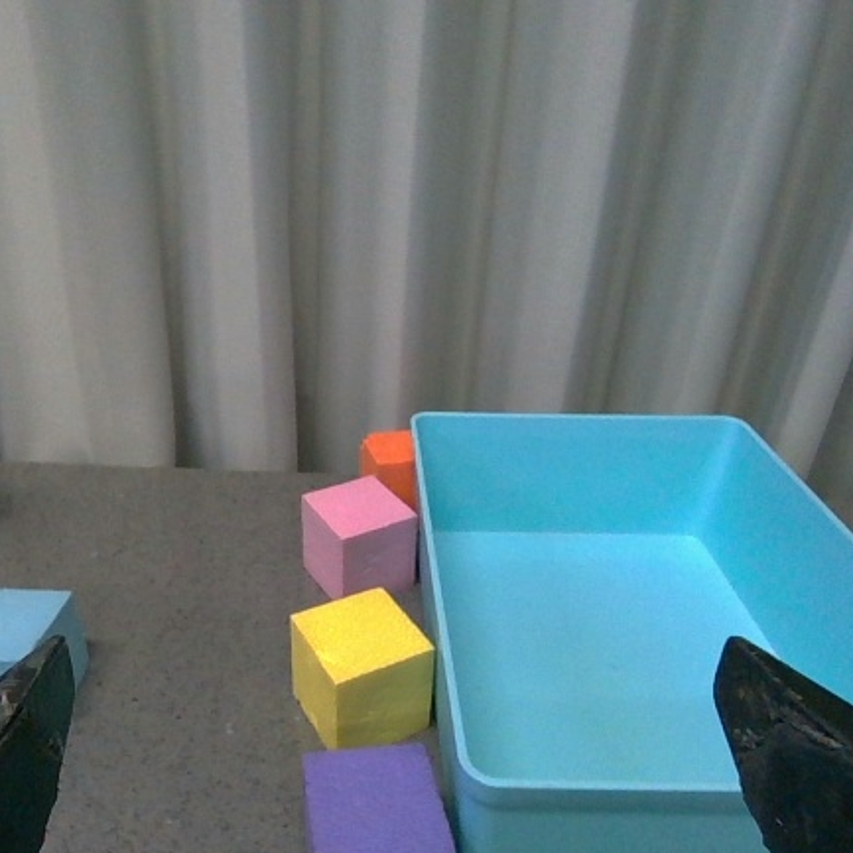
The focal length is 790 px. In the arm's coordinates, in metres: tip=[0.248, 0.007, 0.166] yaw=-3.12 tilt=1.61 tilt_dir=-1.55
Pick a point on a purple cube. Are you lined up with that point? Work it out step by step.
Purple cube: at (381, 842)
Where the gripper would land if lowered vertically: below the image
Error right in the image ≈ 0.013 m
Error up in the image ≈ 0.136 m
Image right, in the arm's axes = (cos(yaw), sin(yaw)) = (cos(-3.12), sin(-3.12)) = (-1.000, -0.022)
Image up, in the arm's axes = (-sin(yaw), cos(yaw)) = (0.022, -1.000)
Move = error right × image right + error up × image up = 0.013 × (-1.000, -0.022) + 0.136 × (0.022, -1.000) = (-0.010, -0.136) m
Goal = tip + move = (0.248, 0.007) + (-0.010, -0.136) = (0.238, -0.129) m
Distance to move = √((-0.010)² + (-0.136)²) = 0.136 m
Lined up (within 0.02 m)? 0.136 ≥ 0.02, so no
